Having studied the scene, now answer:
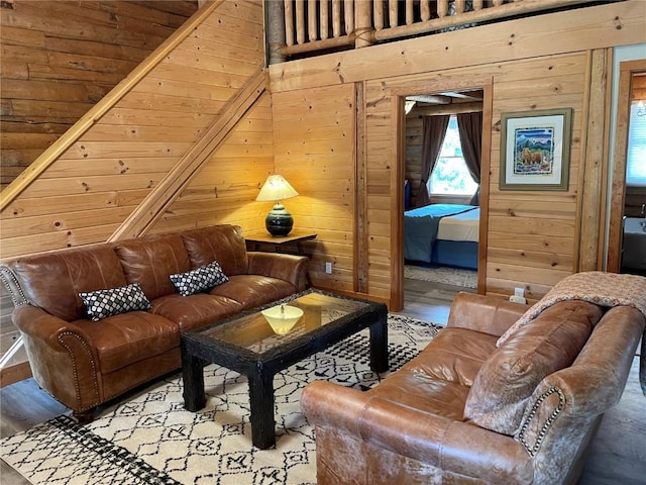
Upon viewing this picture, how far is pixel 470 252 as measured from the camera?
6176 mm

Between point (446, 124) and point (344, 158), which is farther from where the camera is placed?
point (446, 124)

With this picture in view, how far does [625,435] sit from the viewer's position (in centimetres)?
261

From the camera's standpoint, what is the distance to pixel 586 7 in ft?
11.5

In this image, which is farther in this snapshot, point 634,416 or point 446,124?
point 446,124

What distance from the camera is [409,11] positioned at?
4.32m

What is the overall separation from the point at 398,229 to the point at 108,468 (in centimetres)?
306

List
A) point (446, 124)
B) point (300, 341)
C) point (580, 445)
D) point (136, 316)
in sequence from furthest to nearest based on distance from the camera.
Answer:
point (446, 124) > point (136, 316) > point (300, 341) > point (580, 445)

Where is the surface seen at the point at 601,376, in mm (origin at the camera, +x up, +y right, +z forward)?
(-390, 810, 1432)

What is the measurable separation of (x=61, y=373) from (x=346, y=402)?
1895 mm

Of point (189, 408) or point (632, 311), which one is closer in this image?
point (632, 311)

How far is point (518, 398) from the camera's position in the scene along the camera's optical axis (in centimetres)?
153

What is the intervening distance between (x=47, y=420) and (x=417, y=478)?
231 cm

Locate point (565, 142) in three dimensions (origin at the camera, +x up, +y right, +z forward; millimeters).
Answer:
(736, 1797, 3639)

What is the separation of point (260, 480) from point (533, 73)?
3346 mm

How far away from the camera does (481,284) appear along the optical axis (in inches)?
163

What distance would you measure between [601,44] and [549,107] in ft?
1.66

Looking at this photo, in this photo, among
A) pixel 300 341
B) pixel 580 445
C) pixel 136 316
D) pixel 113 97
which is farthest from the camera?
pixel 113 97

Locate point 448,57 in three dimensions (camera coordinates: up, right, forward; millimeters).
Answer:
(1531, 1039, 4062)

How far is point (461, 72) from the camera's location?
4.03 meters

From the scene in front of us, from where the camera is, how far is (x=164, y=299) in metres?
3.69

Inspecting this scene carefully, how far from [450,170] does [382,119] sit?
4.43m

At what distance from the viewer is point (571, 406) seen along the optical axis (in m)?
1.37
